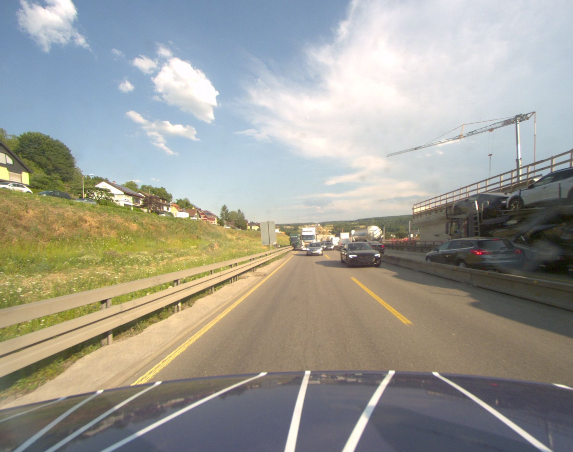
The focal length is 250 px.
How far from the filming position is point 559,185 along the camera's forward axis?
325 inches

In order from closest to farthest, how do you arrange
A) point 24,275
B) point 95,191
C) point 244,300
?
point 244,300, point 24,275, point 95,191

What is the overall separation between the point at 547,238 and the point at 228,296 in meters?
11.9

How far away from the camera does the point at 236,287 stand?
9.36m

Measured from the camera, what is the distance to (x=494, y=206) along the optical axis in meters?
11.0

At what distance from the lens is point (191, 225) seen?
52.7 m

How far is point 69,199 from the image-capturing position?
108ft

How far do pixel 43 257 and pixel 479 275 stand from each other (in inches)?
776

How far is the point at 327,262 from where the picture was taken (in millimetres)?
18198

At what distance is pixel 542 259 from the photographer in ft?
27.5

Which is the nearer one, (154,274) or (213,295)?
(213,295)

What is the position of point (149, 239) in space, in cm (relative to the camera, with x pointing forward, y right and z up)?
(3275, -1688, -186)

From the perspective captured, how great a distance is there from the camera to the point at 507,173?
59.5 ft

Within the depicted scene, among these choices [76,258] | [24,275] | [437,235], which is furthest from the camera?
[437,235]

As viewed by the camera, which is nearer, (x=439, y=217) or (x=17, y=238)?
(x=17, y=238)

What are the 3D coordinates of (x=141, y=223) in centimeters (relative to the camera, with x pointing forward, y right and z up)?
(3675, -1992, 20)

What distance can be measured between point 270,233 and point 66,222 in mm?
18036

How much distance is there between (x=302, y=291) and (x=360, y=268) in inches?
277

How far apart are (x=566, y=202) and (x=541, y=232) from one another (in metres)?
1.29

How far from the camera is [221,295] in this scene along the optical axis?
791 cm

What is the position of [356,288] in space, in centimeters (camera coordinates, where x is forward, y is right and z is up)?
(826, 246, -217)

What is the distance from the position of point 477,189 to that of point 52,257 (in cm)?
3268
